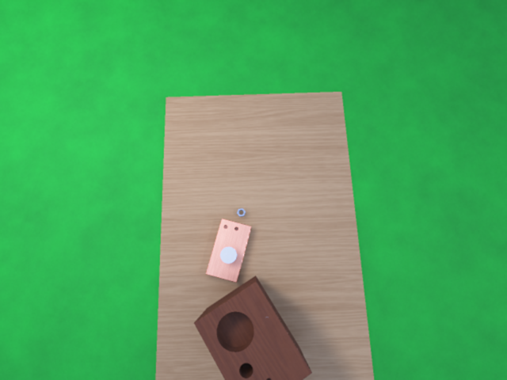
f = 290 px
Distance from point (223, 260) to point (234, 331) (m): 0.08
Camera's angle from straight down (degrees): 13
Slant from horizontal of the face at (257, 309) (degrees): 0
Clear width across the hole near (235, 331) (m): 0.04
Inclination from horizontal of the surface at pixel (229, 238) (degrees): 0
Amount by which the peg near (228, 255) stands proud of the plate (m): 0.01
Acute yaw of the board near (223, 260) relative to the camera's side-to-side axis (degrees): 75
